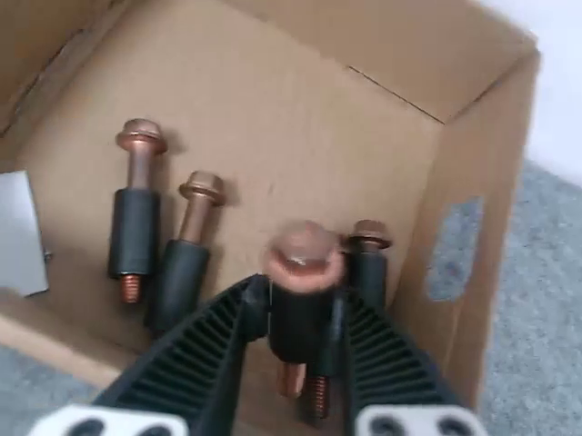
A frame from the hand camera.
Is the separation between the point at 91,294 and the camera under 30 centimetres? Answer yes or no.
Yes.
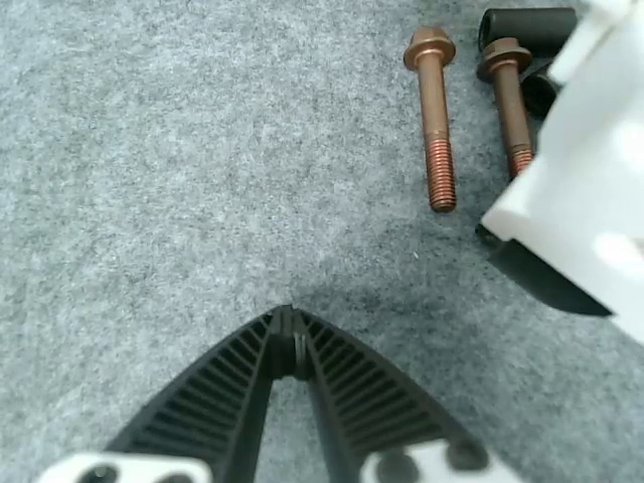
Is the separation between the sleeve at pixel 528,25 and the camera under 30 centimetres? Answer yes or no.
Yes.
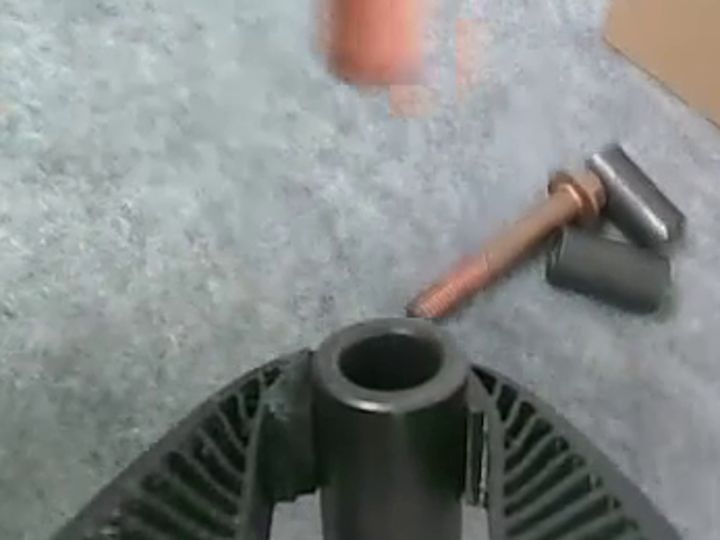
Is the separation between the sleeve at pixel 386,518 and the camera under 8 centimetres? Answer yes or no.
No.
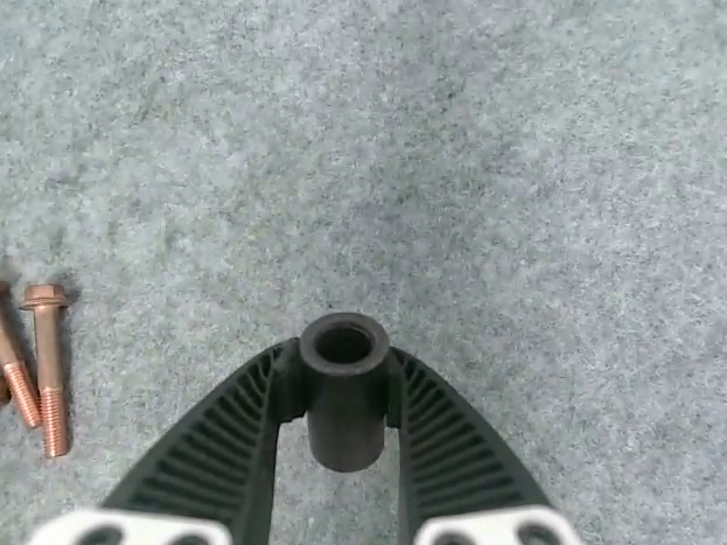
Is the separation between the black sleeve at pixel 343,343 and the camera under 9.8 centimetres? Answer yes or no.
No.
